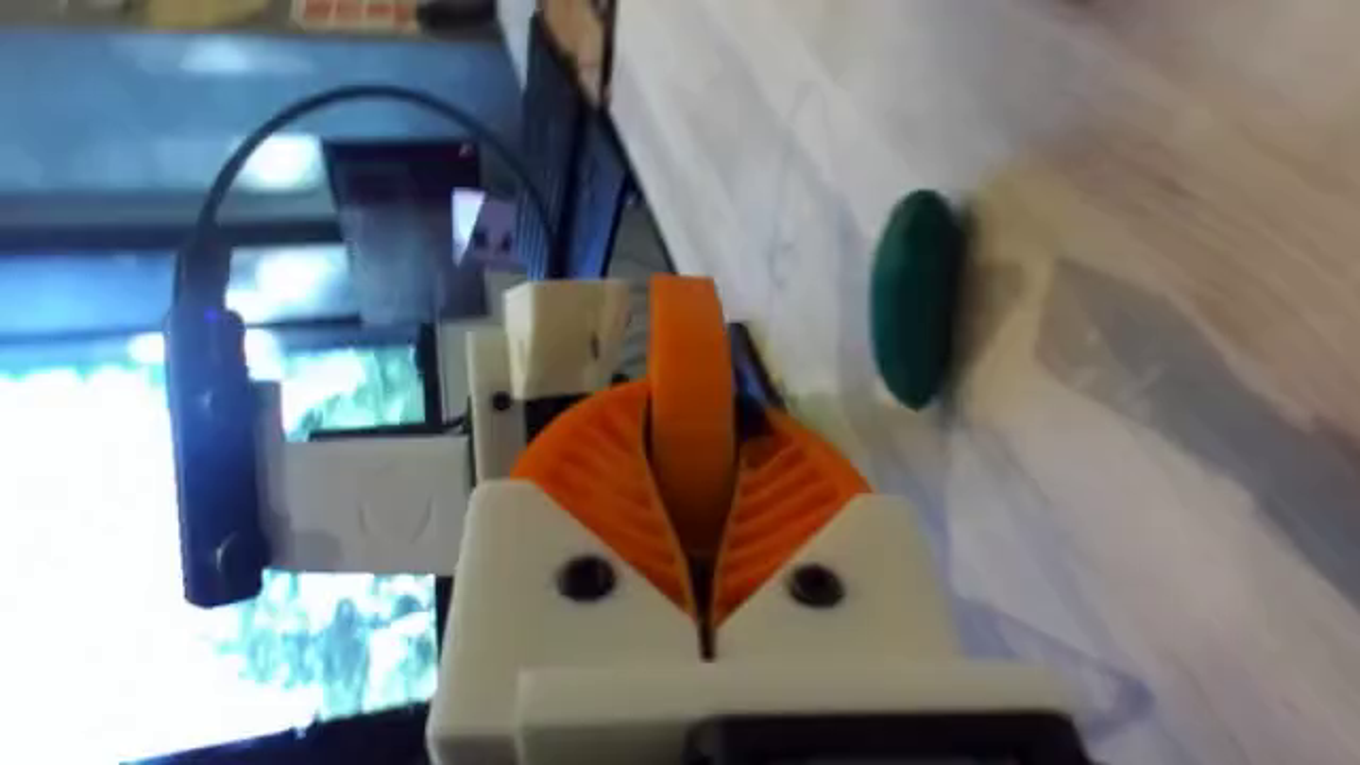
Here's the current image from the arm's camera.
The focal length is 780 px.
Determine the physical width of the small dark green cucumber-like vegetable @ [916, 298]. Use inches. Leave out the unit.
1.5

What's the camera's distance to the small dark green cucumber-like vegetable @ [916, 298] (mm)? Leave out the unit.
308

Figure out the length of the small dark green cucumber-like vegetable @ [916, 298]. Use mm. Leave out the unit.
89

